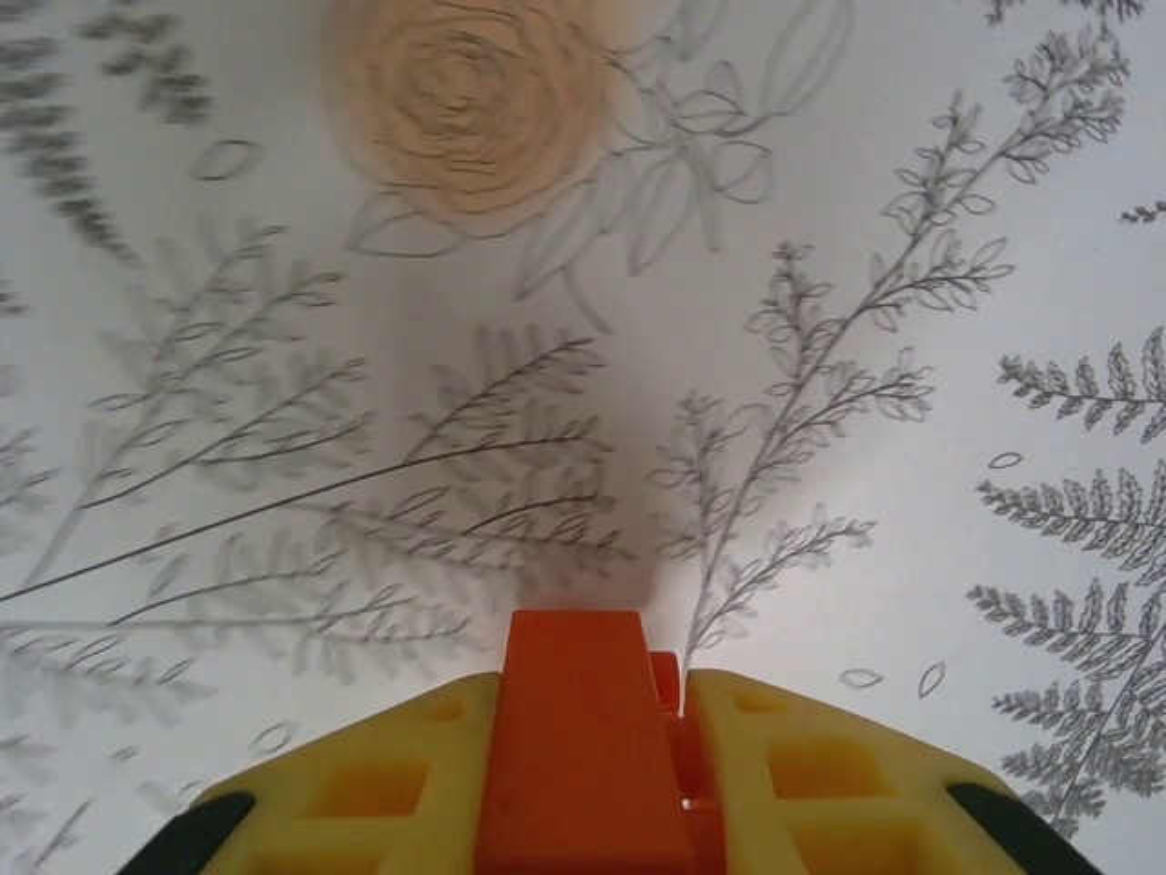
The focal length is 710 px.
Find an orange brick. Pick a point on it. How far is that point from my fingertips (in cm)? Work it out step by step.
Where the fingertips would meet: pixel (597, 708), depth ~ 9.3 cm
Orange brick: pixel (574, 739), depth ~ 7.5 cm
Forward = object depth - fingertip depth = 7.5 - 9.3 = -1.8 cm
Right of the fingertips ~ -0.3 cm
Down from the fingertips ~ -0.4 cm
Straight-line distance = sqrt(forward**2 + right**2 + down**2) = sqrt((-1.8)**2 + (-0.3)**2 + (-0.4)**2) = 1.9 cm
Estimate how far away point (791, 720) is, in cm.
7.5
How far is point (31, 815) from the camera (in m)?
0.12
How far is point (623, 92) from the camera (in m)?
0.10
